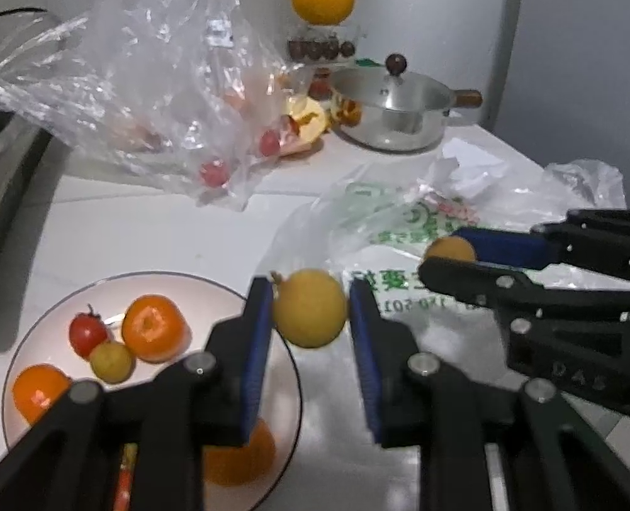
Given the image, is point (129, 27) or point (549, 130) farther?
point (549, 130)

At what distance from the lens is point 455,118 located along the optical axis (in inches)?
21.83

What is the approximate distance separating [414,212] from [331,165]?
0.398 ft

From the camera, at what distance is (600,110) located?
0.462 m

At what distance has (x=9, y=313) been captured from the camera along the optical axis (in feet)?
0.775

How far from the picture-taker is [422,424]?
0.071m

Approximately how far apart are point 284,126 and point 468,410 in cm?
38.4

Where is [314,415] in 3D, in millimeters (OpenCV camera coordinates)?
(0, 96, 216)

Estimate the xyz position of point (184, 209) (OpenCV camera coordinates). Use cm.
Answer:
(-12.4, -4.2, 35.1)

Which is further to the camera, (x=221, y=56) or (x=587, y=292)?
(x=221, y=56)

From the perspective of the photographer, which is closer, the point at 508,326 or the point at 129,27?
the point at 508,326

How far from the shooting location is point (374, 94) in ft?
1.408

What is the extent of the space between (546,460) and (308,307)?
7.8 centimetres

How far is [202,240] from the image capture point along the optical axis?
0.323m

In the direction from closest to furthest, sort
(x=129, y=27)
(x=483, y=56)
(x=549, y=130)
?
(x=129, y=27) < (x=549, y=130) < (x=483, y=56)

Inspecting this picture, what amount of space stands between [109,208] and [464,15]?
823mm

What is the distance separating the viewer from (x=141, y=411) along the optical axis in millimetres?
71

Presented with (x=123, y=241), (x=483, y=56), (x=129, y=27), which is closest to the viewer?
(x=129, y=27)

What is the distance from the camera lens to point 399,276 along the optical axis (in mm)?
305

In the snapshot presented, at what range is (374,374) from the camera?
0.273 feet

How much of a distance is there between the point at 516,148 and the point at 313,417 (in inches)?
25.66

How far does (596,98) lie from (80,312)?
71.5 centimetres

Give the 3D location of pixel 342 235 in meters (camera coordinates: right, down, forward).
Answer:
(0.022, -0.016, 0.309)
